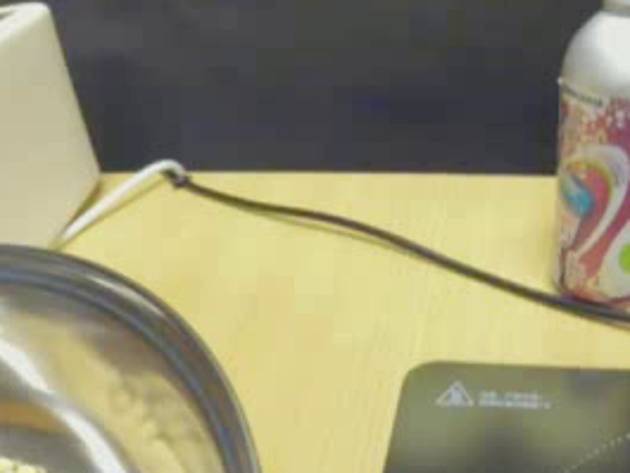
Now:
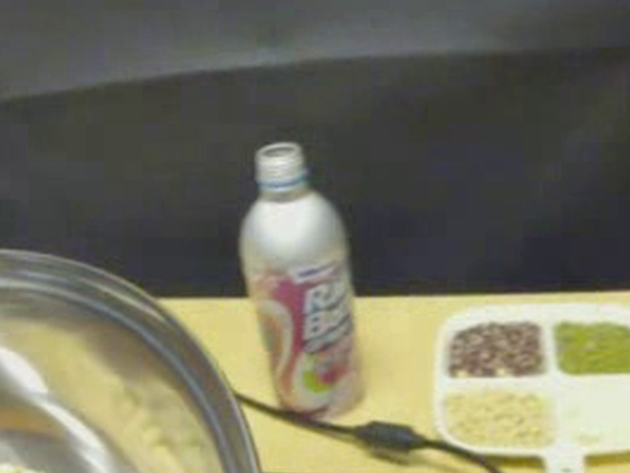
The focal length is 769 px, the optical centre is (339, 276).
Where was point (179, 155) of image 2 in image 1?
[375, 7]
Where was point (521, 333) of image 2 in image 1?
out of view
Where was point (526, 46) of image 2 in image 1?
out of view
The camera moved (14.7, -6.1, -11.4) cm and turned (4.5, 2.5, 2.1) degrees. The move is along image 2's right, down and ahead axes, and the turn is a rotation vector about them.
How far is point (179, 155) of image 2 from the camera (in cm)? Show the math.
In image 1: (375, 7)
Lens distortion: too large to triangulate
Depth by eye ≈ 71.2 cm
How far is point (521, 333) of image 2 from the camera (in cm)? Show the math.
In image 1: out of view, so can't triangulate
Depth by eye ≈ 53.7 cm
